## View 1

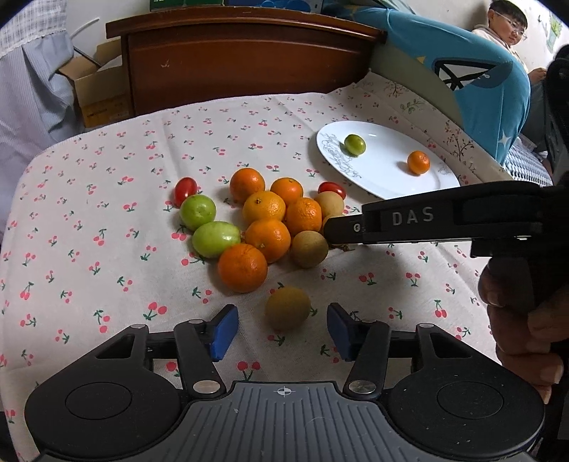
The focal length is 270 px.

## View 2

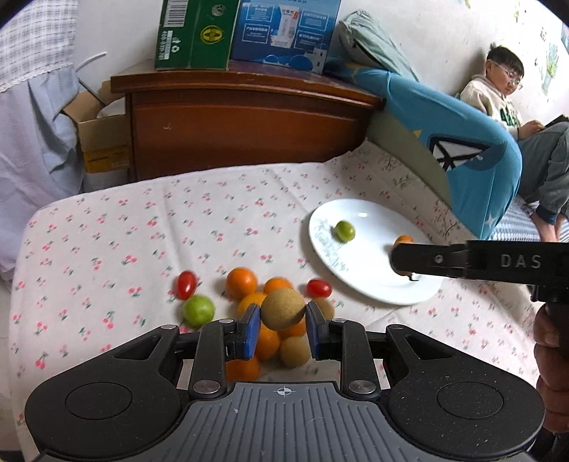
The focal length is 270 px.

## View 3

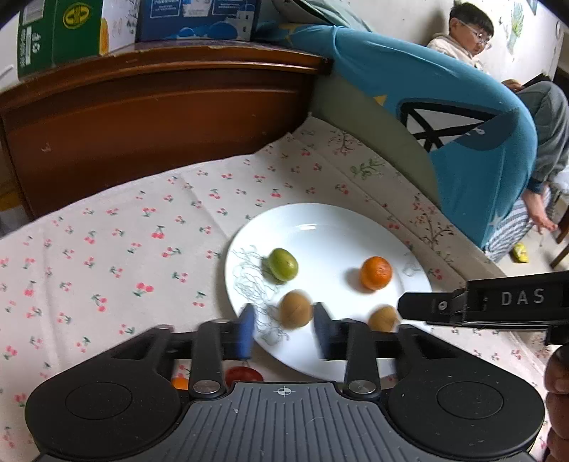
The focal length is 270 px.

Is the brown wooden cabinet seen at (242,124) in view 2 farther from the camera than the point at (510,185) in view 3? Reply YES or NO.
YES.

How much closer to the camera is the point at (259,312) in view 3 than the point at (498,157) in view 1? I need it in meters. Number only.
0.075

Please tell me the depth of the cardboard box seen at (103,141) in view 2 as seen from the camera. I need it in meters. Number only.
0.439

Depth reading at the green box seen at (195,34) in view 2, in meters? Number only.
0.275

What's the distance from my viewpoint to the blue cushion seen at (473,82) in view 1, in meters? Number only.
0.248

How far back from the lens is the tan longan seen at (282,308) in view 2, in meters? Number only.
0.140

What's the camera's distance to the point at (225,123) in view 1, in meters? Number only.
0.324

